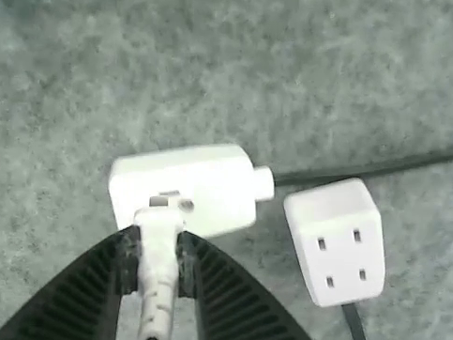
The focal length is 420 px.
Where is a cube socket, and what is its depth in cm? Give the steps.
Position in the image: (336, 241)
Edges: (296, 254), (382, 232)
Size in pixels = √((382 - 296)² + (254 - 232)²) = 89 px
True size ≈ 3.0 cm
Distance from the camera = focal length · true size / size in pixels = 420 · 3.0 / 89 = 14.2 cm
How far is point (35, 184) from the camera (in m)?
0.162
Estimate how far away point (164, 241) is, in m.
0.125
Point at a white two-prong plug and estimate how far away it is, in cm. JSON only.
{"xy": [158, 284], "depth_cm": 11.6}
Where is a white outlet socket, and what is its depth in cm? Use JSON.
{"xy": [185, 184], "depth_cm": 14.4}
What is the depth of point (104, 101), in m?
0.148
